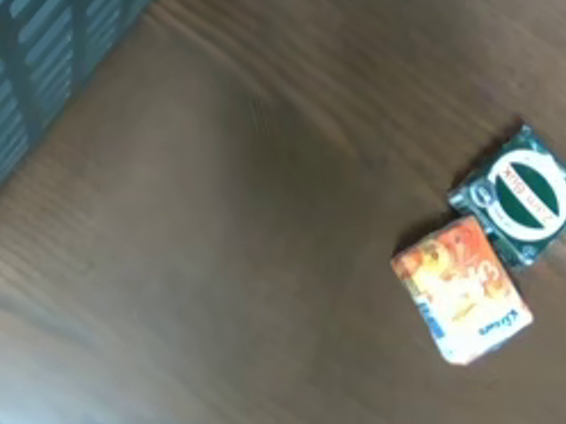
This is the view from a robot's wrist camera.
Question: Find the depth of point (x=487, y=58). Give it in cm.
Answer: 49.6 cm

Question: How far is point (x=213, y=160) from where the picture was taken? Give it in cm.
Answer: 44.8 cm

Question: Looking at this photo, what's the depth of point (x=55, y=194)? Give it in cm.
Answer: 42.6 cm

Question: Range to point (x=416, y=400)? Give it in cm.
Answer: 44.7 cm

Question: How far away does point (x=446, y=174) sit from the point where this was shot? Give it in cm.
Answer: 47.6 cm

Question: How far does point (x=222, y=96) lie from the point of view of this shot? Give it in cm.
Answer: 45.6 cm

